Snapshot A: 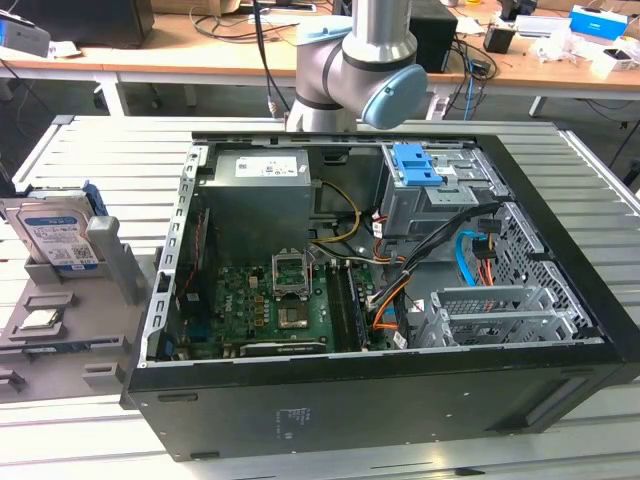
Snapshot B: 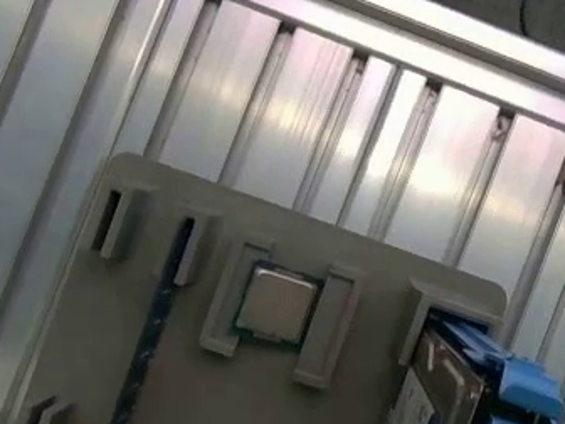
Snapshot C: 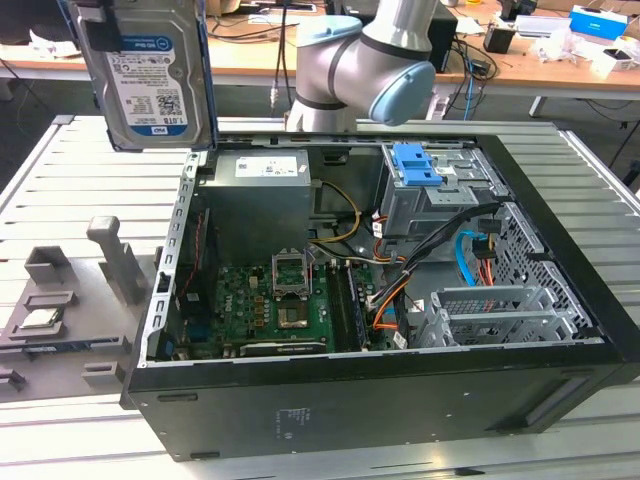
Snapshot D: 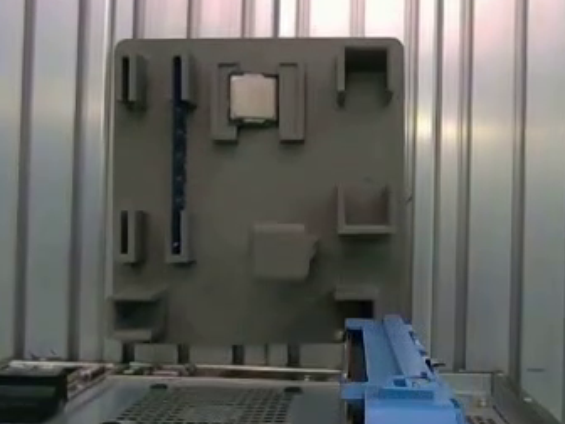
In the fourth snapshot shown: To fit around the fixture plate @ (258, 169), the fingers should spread 21.5 centimetres.
